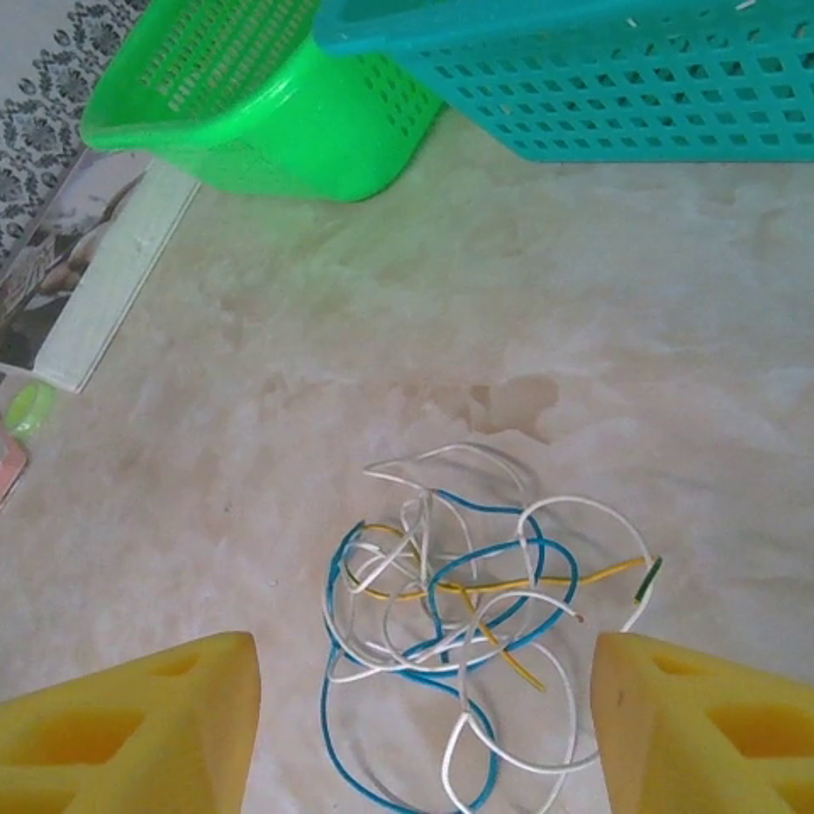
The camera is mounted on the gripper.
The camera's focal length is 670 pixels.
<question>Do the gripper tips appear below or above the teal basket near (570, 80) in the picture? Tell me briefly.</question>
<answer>The gripper tips appear below the teal basket near (570, 80) in the picture.</answer>
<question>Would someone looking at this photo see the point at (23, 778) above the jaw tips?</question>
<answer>No.</answer>
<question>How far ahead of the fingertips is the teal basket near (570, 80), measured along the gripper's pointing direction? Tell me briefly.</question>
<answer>18.4cm in the pointing direction.</answer>
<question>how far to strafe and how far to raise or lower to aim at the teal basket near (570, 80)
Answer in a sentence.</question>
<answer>You'd go 5.1cm right and 7.7cm up.</answer>
